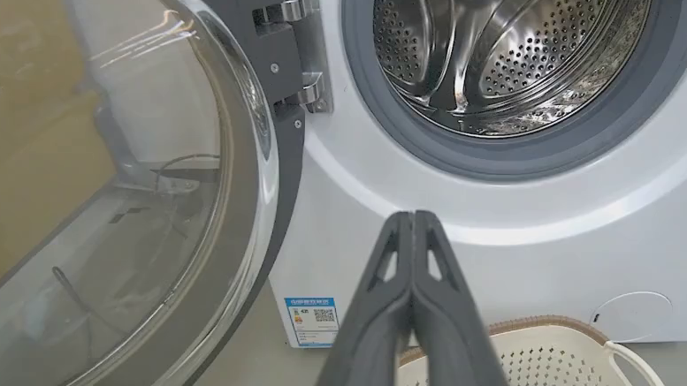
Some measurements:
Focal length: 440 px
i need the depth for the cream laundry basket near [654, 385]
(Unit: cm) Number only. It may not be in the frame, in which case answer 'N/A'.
37.8

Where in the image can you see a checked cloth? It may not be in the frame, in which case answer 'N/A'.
N/A

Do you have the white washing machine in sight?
Yes

